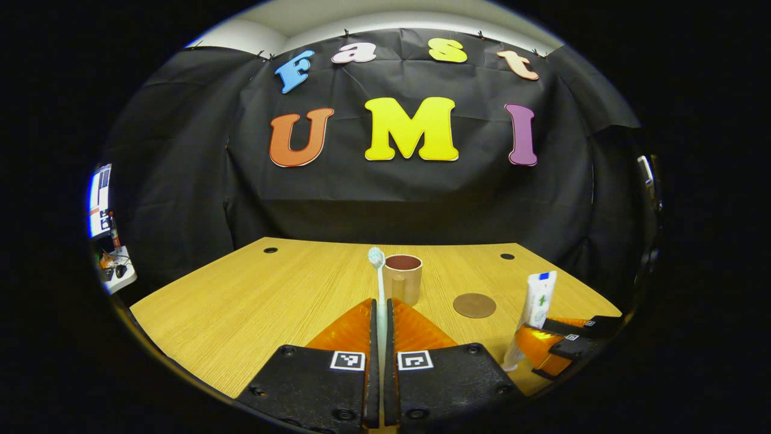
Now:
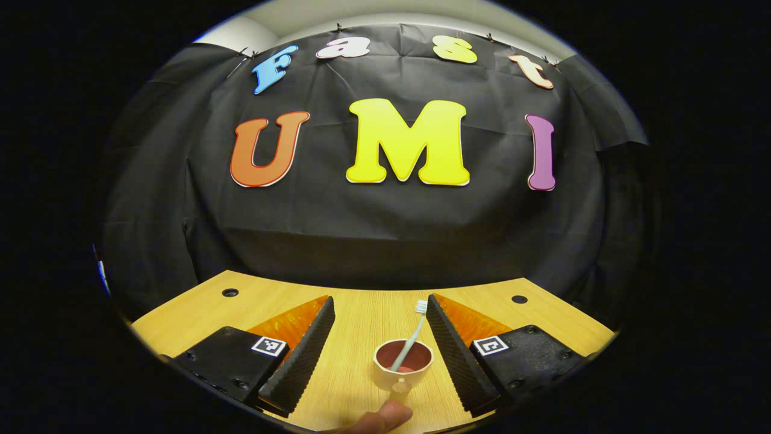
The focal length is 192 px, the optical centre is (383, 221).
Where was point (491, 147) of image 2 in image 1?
[476, 131]
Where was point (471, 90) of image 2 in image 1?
[461, 86]
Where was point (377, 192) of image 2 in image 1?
[389, 167]
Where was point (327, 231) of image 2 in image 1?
[352, 196]
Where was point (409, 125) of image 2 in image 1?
[411, 117]
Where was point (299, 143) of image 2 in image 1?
[327, 132]
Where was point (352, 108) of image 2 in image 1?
[366, 106]
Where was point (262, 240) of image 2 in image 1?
[298, 207]
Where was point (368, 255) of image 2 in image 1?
[382, 214]
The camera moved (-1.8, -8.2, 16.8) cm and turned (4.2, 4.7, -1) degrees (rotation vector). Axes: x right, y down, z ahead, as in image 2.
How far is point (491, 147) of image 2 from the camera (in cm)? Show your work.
Match in image 1: (476, 131)
Lens distortion: too large to triangulate
Estimated depth ≈ 48.7 cm
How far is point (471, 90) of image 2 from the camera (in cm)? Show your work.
Match in image 1: (461, 86)
Lens distortion: too large to triangulate
Estimated depth ≈ 47.0 cm
